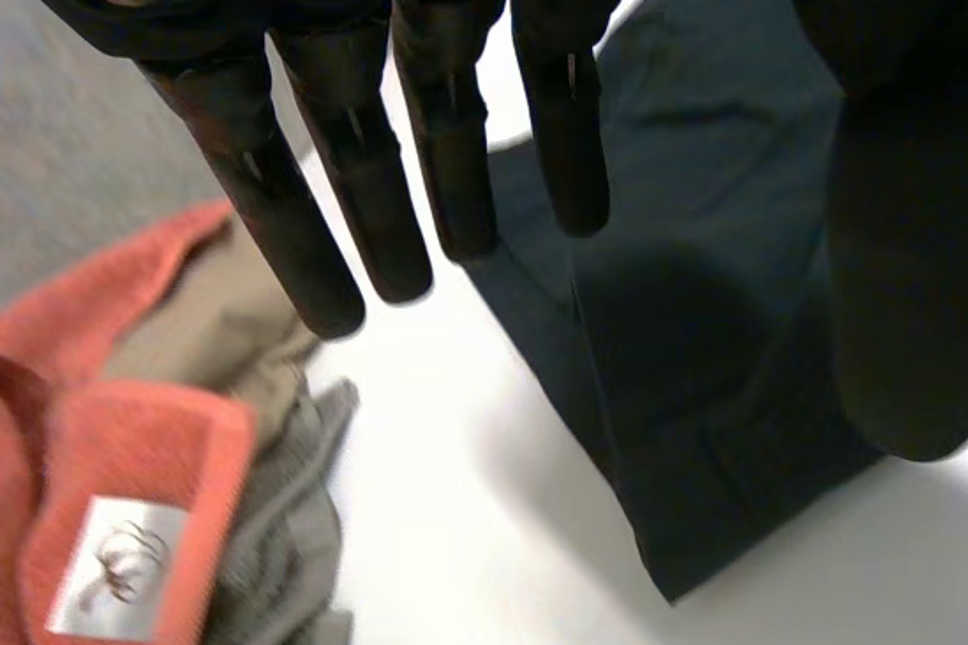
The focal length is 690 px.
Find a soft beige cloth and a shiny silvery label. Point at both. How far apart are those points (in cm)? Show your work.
Soft beige cloth: pixel (265, 566), depth ≈ 28.9 cm
Shiny silvery label: pixel (117, 566), depth ≈ 25.6 cm
Gap in the image plane ≈ 4.2 cm
Depth gap = 28.9 - 25.6 = 3.3 cm
Straight-line distance = √(gap in the image plane² + depth gap²) = √(4.2² + 3.3²) = 5.3 cm
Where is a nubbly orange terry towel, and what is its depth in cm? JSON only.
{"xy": [106, 443], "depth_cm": 28.0}
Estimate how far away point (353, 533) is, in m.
0.30
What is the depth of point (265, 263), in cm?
38.5
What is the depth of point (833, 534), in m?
0.18
